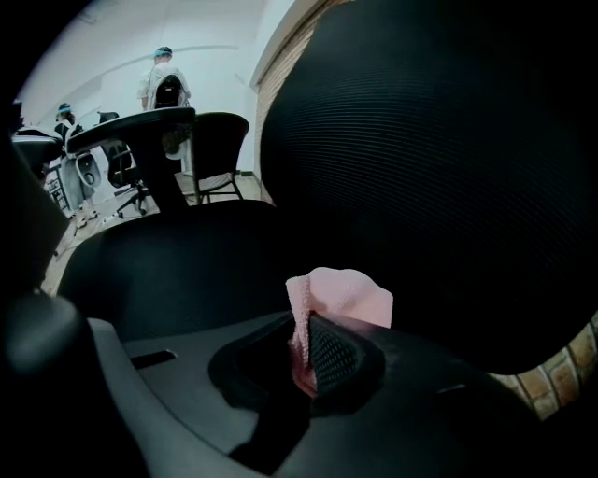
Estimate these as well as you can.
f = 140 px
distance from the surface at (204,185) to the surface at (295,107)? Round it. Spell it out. fifty-nine centimetres
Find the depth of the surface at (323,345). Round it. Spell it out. eight centimetres
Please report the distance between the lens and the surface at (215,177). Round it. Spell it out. sixty centimetres
